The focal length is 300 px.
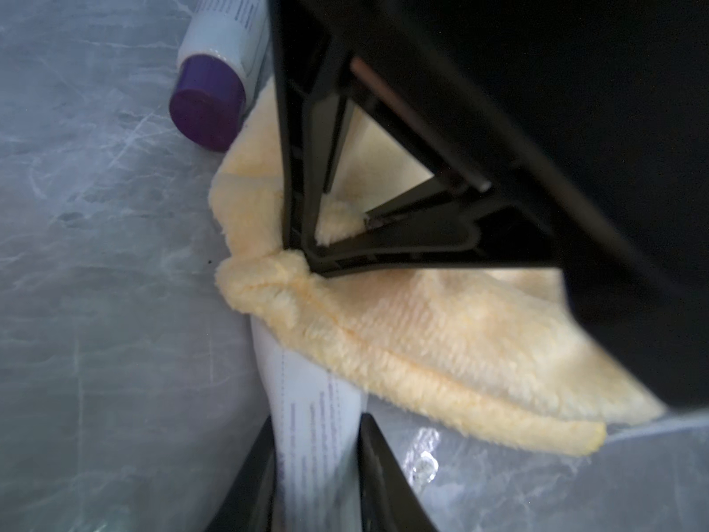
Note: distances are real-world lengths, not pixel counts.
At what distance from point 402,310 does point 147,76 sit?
0.502ft

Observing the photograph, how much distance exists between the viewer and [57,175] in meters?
0.104

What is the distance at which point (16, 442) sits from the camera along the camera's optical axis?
0.249 ft

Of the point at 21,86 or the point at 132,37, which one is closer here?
the point at 21,86

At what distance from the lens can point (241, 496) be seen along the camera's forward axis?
6.2 centimetres

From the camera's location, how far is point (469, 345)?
3.39 inches

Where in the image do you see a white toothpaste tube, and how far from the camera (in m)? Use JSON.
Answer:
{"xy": [310, 404], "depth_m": 0.082}

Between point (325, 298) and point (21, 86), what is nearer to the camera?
point (325, 298)

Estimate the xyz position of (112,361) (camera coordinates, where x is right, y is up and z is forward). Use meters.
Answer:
(-0.079, -0.029, 0.089)

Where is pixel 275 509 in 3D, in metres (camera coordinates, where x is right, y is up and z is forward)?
(-0.021, -0.059, 0.076)

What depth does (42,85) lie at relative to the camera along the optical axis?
0.377ft

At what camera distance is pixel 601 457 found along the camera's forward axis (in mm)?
120

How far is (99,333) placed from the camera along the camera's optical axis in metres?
0.090

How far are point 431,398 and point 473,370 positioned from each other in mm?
14

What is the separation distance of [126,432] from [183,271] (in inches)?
1.97

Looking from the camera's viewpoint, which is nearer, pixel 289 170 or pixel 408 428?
pixel 289 170

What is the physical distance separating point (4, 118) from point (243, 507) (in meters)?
0.166

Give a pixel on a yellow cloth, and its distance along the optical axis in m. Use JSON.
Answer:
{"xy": [434, 331], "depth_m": 0.086}

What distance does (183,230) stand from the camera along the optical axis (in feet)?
0.357
